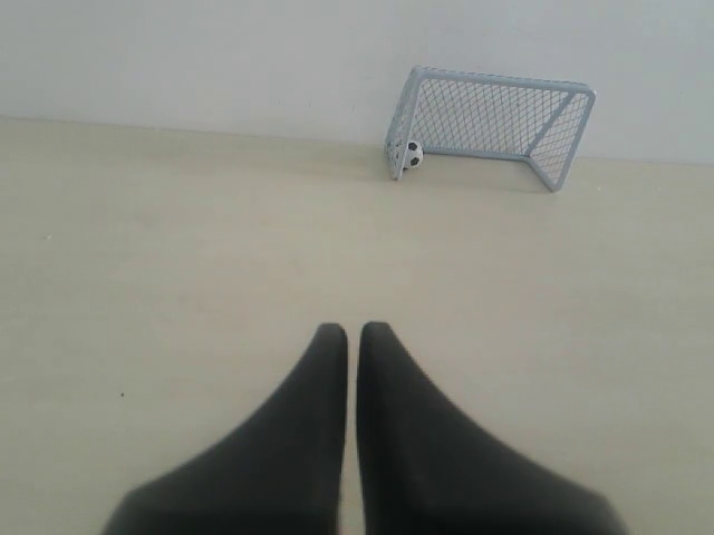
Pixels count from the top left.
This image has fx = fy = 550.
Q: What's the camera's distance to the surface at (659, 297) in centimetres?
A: Somewhere near 49.2 centimeters.
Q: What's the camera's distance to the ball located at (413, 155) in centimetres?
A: Somewhere near 63.3 centimeters.
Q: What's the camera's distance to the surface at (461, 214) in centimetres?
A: Somewhere near 57.4 centimeters.
